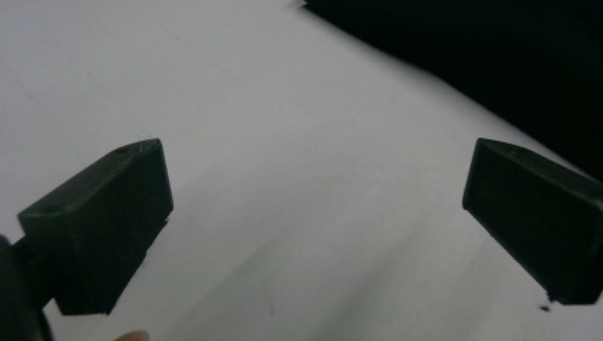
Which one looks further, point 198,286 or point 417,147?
point 417,147

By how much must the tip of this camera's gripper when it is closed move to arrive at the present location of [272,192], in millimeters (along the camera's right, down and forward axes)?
(-18, 15, 34)

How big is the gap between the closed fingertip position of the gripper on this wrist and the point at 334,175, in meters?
0.044

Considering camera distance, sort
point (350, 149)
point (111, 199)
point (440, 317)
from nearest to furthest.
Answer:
point (111, 199) < point (440, 317) < point (350, 149)

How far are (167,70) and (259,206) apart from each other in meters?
0.112

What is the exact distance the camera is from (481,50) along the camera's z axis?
7.39 inches

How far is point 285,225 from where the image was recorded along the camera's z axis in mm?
133

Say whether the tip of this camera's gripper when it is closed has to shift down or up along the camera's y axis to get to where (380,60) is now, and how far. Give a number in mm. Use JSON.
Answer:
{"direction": "up", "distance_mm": 70}

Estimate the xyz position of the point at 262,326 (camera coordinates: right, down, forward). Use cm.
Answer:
(-1.4, 5.5, 10.9)

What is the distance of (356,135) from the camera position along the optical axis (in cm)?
16.6

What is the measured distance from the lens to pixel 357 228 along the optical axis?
0.440ft

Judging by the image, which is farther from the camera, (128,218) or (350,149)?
(350,149)

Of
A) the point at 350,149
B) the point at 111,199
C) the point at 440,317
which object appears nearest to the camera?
the point at 111,199

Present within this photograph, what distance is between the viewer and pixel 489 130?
0.175m

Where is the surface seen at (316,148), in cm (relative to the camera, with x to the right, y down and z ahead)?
(0.8, -1.1, 15.9)

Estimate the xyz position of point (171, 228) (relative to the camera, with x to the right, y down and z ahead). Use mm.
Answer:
(-54, 24, 128)

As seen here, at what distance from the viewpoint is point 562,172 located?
0.228ft

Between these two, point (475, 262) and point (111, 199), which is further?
point (475, 262)

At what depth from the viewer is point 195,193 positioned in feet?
0.455

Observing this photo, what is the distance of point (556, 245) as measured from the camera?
2.49 inches

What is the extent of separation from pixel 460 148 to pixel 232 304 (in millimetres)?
136

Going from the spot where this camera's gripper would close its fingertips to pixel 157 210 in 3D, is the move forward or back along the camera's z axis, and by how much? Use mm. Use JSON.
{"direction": "back", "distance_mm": 25}

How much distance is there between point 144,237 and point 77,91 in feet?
0.470

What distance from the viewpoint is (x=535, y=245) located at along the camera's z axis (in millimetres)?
68

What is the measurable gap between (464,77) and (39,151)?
0.240 meters

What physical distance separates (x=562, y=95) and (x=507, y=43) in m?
0.043

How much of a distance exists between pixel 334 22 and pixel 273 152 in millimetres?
135
